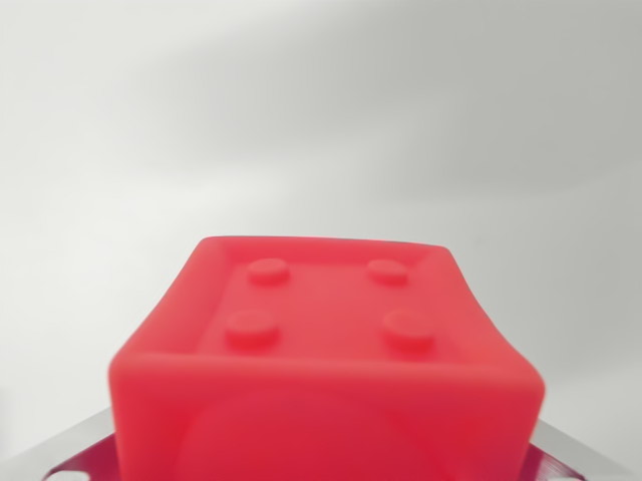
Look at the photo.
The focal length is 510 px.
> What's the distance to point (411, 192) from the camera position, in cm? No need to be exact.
22 centimeters.
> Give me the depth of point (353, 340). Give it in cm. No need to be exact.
7 centimeters.
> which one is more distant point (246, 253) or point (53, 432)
Point (53, 432).
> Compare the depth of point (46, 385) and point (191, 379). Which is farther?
Point (46, 385).
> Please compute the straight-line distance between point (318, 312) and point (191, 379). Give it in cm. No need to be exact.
2 centimeters.
